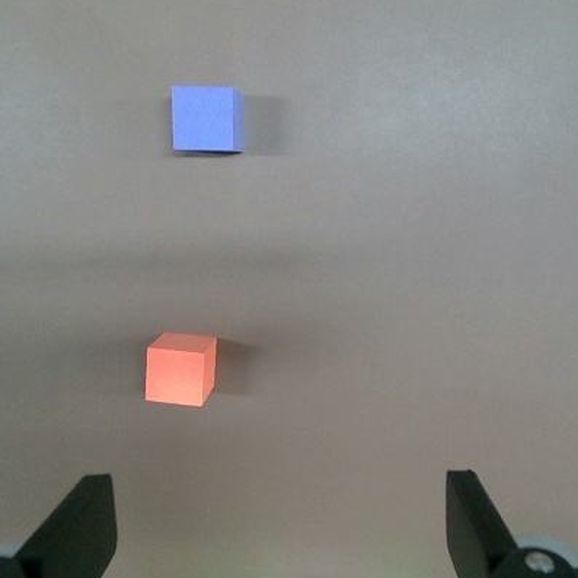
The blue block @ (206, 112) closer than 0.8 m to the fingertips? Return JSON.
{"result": true}
